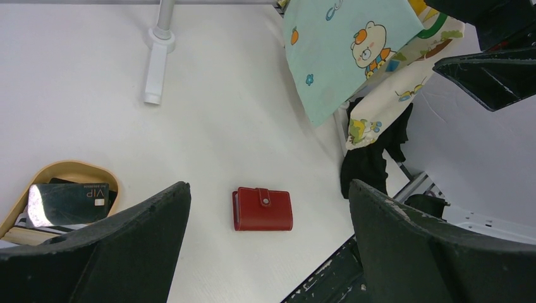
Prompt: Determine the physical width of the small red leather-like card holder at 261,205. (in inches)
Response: 2.9in

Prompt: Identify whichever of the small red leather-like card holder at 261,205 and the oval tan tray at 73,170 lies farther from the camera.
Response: the small red leather-like card holder

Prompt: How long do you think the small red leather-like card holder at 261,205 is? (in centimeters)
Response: 10.6cm

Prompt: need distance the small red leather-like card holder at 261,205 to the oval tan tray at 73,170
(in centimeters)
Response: 28.8cm

